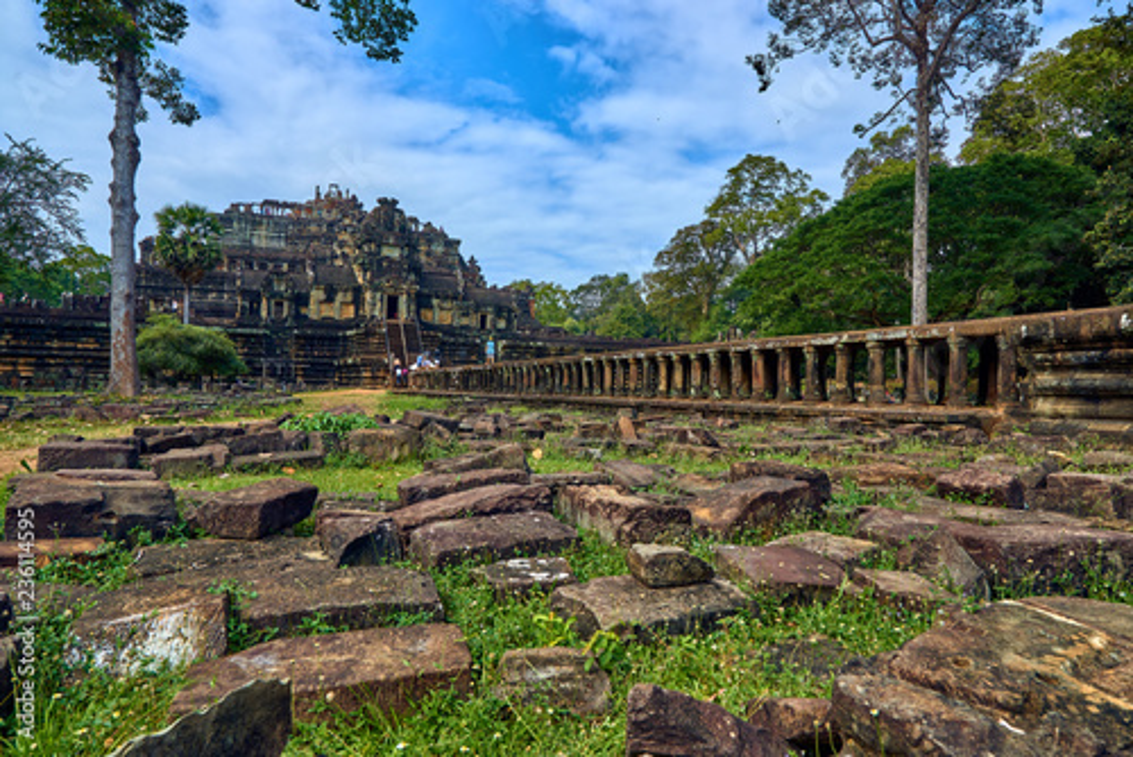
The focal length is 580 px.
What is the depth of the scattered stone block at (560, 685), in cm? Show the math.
Edges: (498, 665), (610, 689)
Actual size ≈ 33.1 cm
Size in the image = √((610 − 498)² + (689 − 665)²) = 115 px
Depth = focal length × actual size ÷ size in the image = 580 × 33.1 ÷ 115 = 166.9 cm
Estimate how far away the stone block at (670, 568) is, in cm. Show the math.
Edges: (627, 566), (711, 567)
Actual size ≈ 31.8 cm
Size in the image = √((711 − 627)² + (567 − 566)²) = 84 px
Depth = focal length × actual size ÷ size in the image = 580 × 31.8 ÷ 84 = 219.6 cm
